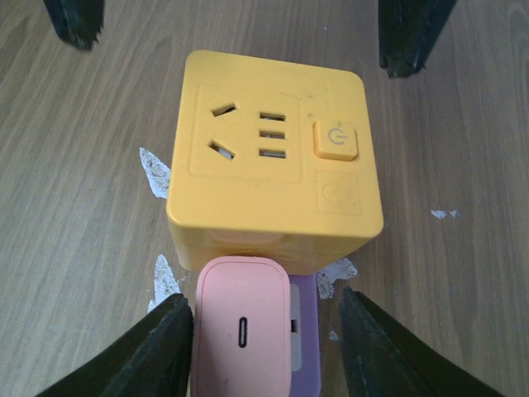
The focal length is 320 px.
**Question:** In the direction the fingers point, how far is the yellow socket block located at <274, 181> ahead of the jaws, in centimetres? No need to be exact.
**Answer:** The yellow socket block located at <274, 181> is 1 cm ahead.

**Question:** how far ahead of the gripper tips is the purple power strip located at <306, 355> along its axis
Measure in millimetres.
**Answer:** 15 mm from the fingertips.

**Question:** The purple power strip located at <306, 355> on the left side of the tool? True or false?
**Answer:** false

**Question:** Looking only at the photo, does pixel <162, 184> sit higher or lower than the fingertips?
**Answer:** In the photo, pixel <162, 184> appears higher than the fingertips.

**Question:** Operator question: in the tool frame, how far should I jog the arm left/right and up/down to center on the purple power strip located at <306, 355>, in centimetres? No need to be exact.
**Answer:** The sideways and vertical offset from the gripper's axis to the purple power strip located at <306, 355> is 2 cm to the right and 4 cm down.

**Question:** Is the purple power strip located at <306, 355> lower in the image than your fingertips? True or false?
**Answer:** True.

